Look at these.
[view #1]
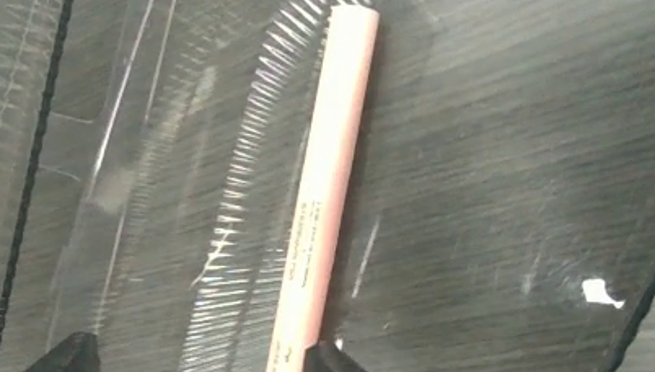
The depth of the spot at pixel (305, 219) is 192 mm.
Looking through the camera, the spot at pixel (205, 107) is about 230 mm away.
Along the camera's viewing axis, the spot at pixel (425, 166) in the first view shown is 198 mm out.
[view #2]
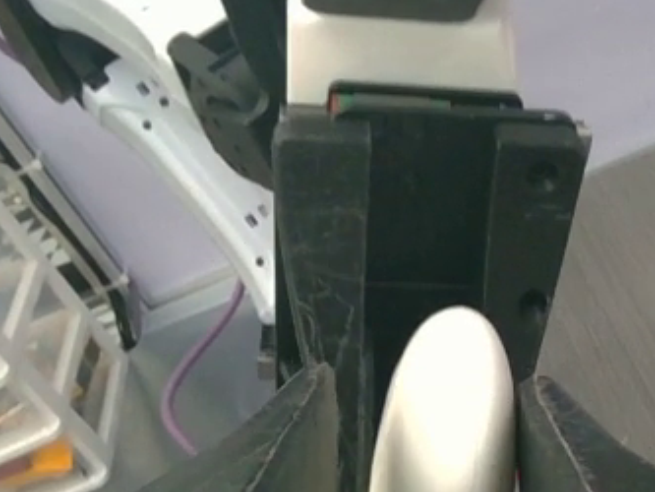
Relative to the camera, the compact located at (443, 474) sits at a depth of 122 mm.
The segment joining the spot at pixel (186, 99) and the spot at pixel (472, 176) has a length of 210 mm.
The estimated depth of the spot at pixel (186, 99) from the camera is 385 mm.
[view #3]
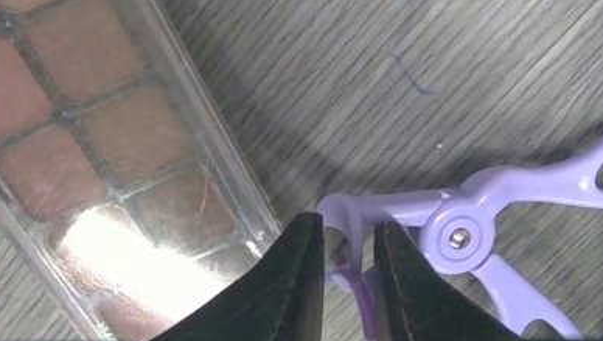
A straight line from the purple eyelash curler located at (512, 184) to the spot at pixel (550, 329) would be 47 mm long.
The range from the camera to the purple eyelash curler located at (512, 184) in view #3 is 158 mm.
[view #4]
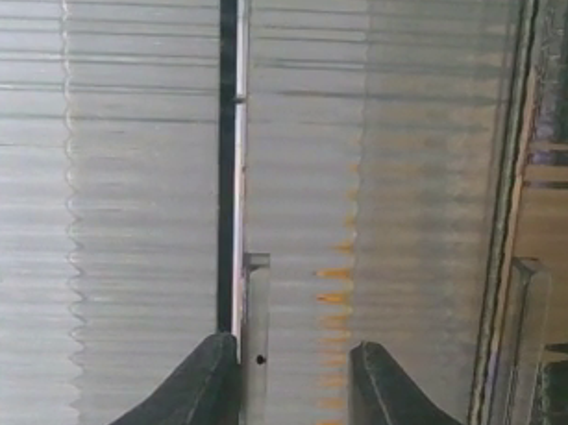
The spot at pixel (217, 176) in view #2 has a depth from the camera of 542 mm.
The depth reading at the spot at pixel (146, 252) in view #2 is 875 mm.
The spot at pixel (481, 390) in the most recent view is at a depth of 148 mm.
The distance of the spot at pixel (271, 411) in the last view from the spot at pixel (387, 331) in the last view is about 26 mm.
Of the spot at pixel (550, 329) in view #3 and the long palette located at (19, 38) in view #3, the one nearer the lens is the long palette located at (19, 38) in view #3.
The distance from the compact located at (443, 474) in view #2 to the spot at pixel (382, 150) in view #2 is 96 mm.
